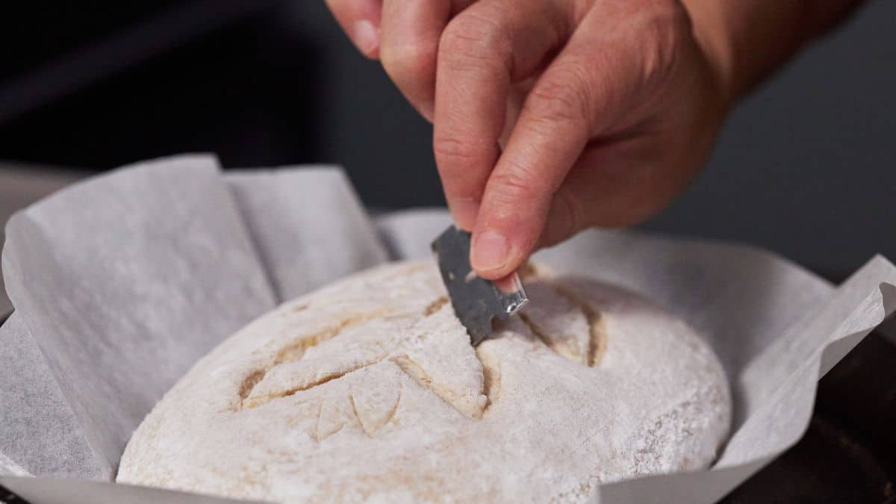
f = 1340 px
Query: Would the lame blade tool @ (475, 288) make it through a 1 centimetre-wide passage?
A) No
B) Yes
Result: A
Query: How long is the dough crust @ (435, 401)?
A) 35.2 centimetres
B) 18.1 centimetres
Result: B
Query: Depth reading at the lame blade tool @ (475, 288)?
A) 24.5 centimetres
B) 143.9 centimetres
C) 79.7 centimetres
D) 44.2 centimetres
Result: D
